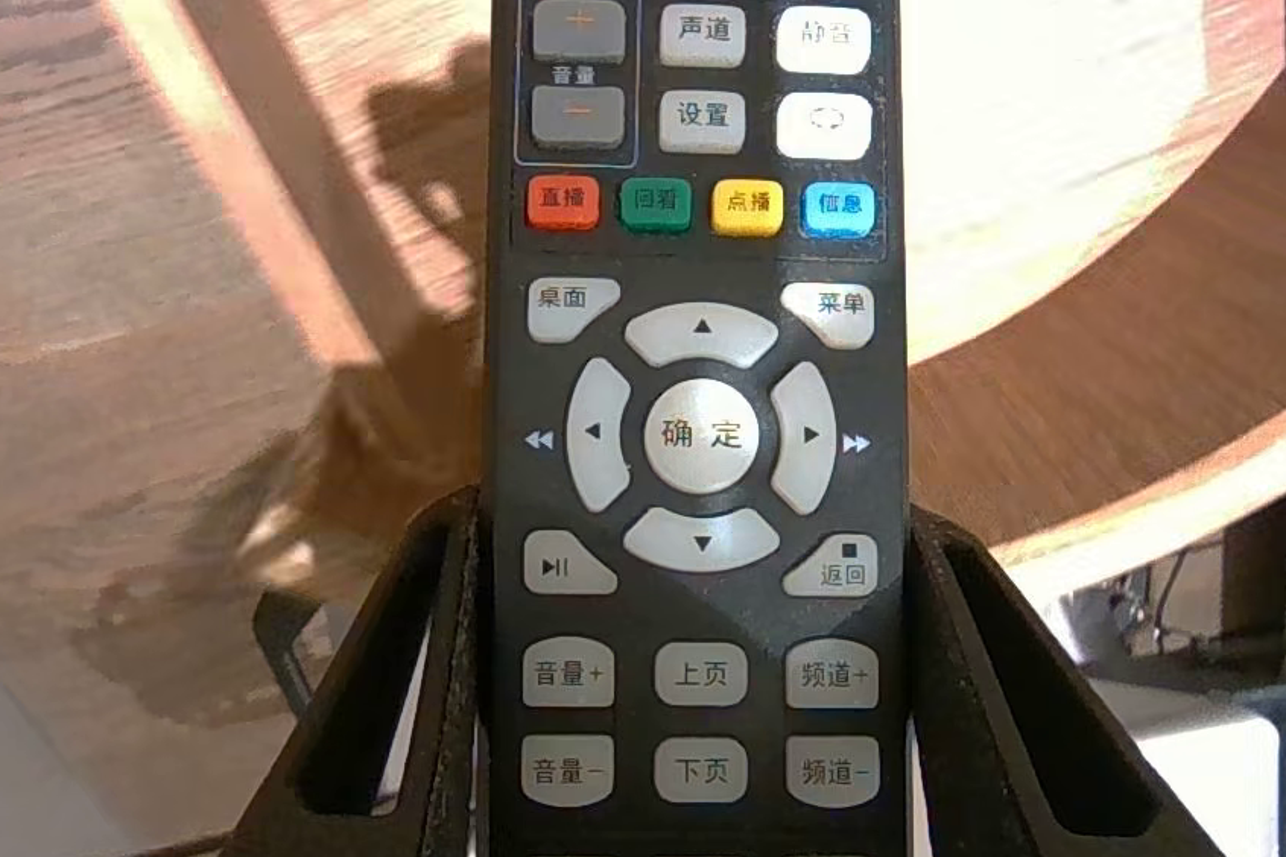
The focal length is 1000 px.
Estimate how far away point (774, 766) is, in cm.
9.4
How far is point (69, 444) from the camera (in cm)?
83.6
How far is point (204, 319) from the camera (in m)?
0.785
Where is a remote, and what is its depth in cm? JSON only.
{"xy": [695, 497], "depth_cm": 9.5}
